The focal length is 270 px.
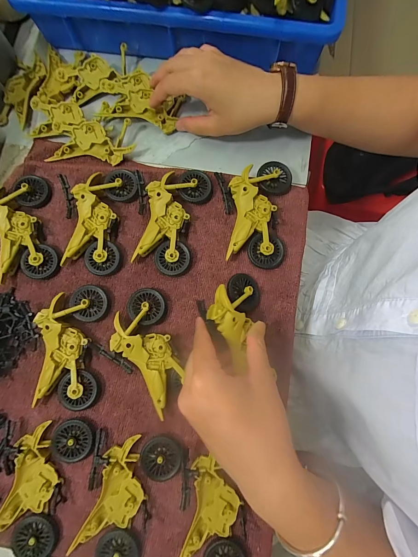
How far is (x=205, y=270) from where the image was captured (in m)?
0.287

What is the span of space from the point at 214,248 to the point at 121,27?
0.271m

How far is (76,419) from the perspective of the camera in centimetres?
25.4

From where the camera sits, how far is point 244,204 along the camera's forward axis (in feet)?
0.921

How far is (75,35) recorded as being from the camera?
321mm

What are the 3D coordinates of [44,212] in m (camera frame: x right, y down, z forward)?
(-0.184, -0.074, 0.301)

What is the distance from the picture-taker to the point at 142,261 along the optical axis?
0.943ft

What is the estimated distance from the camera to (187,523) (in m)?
0.239

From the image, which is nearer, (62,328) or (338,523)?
(338,523)

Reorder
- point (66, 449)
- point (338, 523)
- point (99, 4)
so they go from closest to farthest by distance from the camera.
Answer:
point (338, 523) < point (66, 449) < point (99, 4)

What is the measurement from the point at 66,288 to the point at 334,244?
345 millimetres

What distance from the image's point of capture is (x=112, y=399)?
263 millimetres

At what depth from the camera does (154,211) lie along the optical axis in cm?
28.1

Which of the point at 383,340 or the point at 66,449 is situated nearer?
the point at 383,340

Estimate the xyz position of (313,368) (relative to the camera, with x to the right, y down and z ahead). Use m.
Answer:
(0.108, 0.093, 0.277)

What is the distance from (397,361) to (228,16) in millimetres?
358

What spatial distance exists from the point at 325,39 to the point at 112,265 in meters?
0.325

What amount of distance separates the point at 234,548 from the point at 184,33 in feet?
1.672

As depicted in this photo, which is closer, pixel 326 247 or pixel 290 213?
pixel 290 213

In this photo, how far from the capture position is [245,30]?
0.285m

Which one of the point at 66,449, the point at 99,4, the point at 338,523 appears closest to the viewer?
the point at 338,523

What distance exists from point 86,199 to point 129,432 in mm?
236

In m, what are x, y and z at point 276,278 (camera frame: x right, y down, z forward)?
(0.071, 0.000, 0.282)
